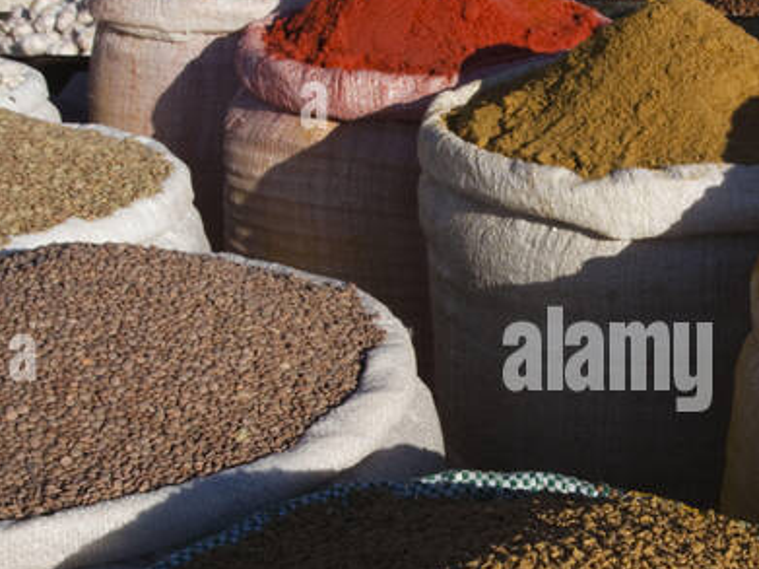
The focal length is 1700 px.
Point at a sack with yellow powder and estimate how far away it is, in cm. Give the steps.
Location: (626, 237)
Opposite edges: (470, 465), (756, 39)
Size in the image = √((756 − 470)² + (465 − 39)²) = 513 px
True size ≈ 47.5 cm
Distance from the camera = focal length × true size / size in the image = 1700 × 47.5 / 513 = 157.4 cm
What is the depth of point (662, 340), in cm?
153.5
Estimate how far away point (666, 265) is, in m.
1.519
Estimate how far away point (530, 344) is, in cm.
156.2
